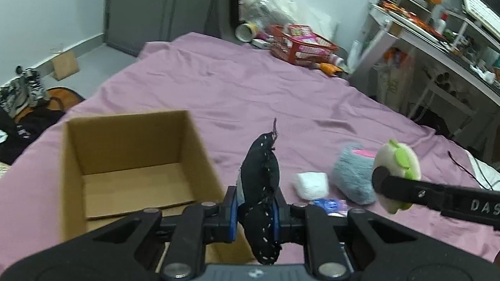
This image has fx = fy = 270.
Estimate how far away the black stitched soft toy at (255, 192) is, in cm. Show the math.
Actual size ≈ 2.1 cm
Edge pixels: (236, 193), (277, 192)
Size in the image = sqrt((277 - 236)^2 + (193 - 192)^2) = 41 px
Depth = focal length * actual size / size in the image = 270 * 2.1 / 41 = 13.8 cm
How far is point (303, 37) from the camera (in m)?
0.825
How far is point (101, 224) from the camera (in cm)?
26.1
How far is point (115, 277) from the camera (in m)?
0.051
